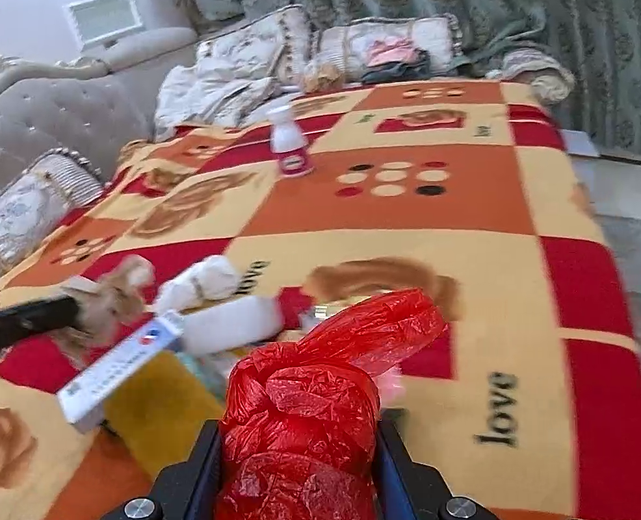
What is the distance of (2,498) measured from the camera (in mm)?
220

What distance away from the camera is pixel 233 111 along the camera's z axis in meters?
1.62

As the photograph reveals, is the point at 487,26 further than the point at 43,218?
Yes

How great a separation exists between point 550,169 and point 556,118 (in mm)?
1651

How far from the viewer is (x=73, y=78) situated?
4.412 feet

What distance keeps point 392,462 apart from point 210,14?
100.49 inches

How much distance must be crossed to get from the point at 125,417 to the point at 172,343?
0.265 feet

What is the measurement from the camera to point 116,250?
0.56 m

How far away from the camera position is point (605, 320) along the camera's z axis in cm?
25.2

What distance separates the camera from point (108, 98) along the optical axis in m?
1.45

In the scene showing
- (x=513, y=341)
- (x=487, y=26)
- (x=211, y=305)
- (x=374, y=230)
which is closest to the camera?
(x=513, y=341)

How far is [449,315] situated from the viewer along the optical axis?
297mm

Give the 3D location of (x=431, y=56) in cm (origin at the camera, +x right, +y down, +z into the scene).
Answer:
(43.8, -81.6, 139.6)

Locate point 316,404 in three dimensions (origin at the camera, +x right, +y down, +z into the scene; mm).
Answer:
(-1, 37, 98)

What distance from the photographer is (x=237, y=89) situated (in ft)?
5.57

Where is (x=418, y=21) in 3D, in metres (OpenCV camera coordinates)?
(0.434, -1.055, 1.486)

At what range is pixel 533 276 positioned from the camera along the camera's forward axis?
1.017ft

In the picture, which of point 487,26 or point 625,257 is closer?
point 625,257

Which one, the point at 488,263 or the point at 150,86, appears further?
the point at 150,86

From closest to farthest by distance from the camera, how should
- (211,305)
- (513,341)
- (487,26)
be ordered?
(513,341), (211,305), (487,26)

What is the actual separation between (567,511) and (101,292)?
0.941 ft

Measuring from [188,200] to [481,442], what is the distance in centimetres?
56.0

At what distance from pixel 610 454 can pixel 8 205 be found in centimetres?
134.7
